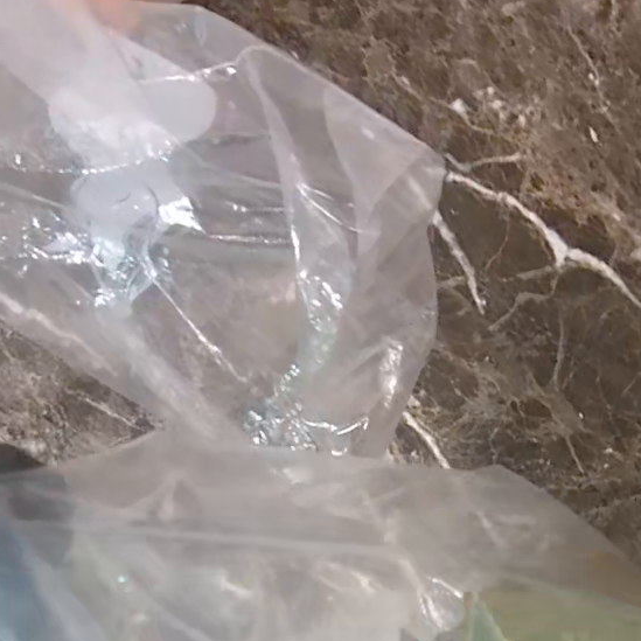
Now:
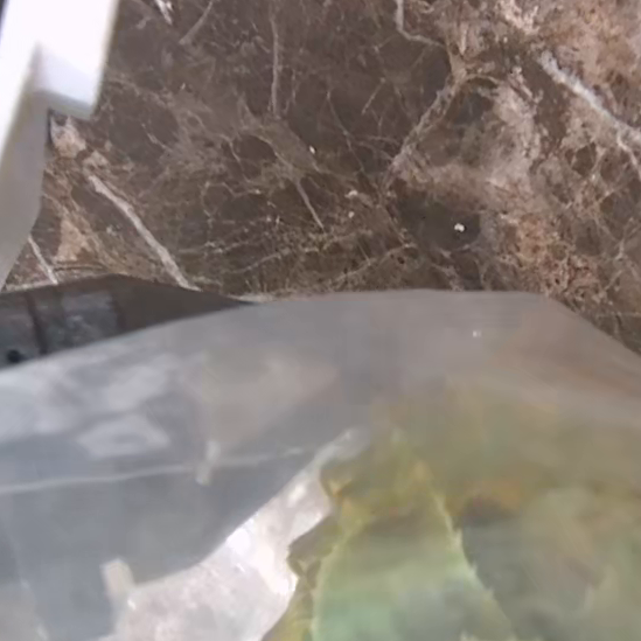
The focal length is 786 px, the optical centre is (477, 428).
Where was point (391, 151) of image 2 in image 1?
out of view
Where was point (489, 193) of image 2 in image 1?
out of view
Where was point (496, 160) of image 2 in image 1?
out of view
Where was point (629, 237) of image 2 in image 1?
out of view
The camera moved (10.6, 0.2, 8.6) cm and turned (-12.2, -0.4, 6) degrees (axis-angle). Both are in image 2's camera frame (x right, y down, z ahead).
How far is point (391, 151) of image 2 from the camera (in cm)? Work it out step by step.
Match in image 1: out of view, so can't triangulate
Depth ≈ 27.3 cm
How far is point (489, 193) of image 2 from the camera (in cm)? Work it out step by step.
Match in image 1: out of view, so can't triangulate
Depth ≈ 27.0 cm
